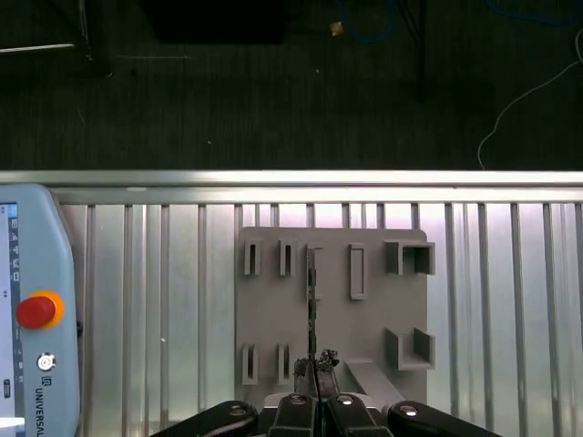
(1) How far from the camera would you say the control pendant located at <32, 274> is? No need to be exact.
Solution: 343 mm
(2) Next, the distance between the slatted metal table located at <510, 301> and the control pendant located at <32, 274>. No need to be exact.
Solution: 506 mm
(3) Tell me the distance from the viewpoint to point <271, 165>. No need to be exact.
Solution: 1208 mm
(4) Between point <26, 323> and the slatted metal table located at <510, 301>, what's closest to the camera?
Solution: point <26, 323>
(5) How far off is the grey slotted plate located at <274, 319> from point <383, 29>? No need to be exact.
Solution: 1232 mm
